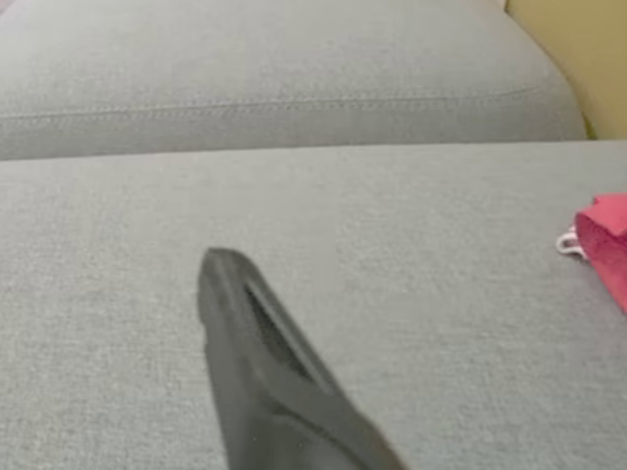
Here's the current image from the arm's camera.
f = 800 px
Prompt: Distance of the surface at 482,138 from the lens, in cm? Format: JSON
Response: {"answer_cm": 67.0}

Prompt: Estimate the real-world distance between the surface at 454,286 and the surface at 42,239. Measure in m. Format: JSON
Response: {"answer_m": 0.170}

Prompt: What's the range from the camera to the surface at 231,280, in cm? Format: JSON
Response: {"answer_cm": 10.5}

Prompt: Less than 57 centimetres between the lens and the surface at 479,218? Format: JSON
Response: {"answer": true}

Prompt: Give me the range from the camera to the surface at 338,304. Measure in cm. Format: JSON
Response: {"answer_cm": 31.8}

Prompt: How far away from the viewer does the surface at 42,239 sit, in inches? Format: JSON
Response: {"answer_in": 13.7}

